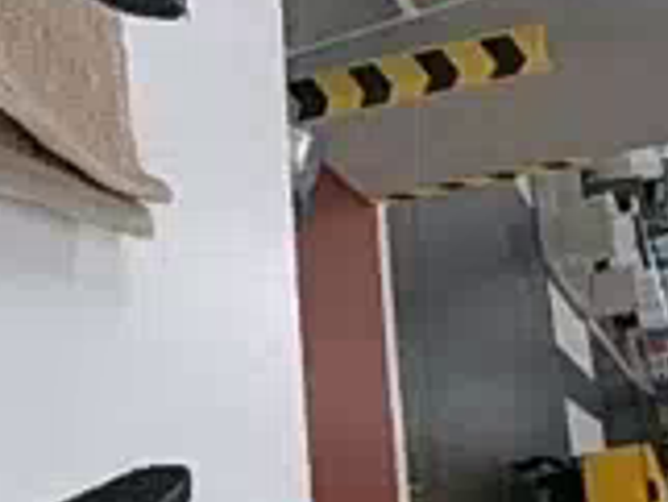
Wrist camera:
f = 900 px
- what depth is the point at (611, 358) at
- About 9.87 m.
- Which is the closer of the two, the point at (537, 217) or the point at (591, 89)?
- It looks like the point at (591, 89) is nearer.
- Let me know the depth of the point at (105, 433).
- Approximately 0.42 m.
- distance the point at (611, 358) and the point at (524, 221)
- Roughly 4.23 m.
